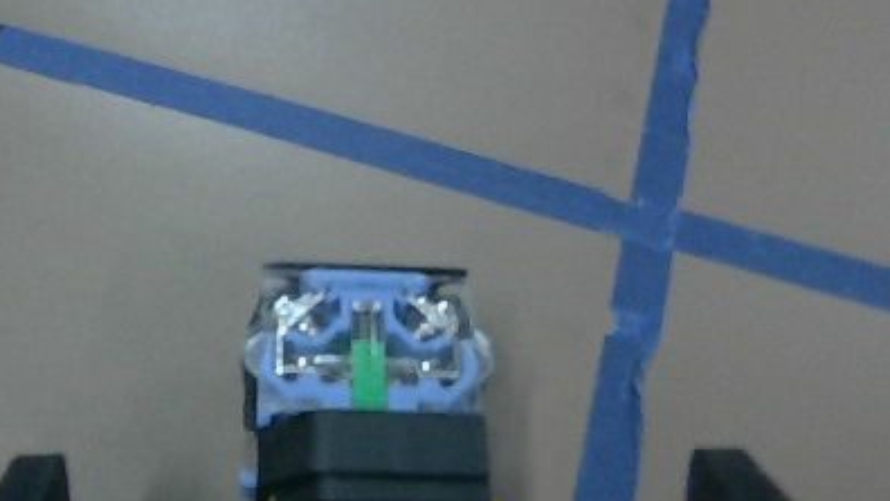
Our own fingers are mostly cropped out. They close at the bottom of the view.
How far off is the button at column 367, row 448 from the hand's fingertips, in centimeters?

~1.3cm.

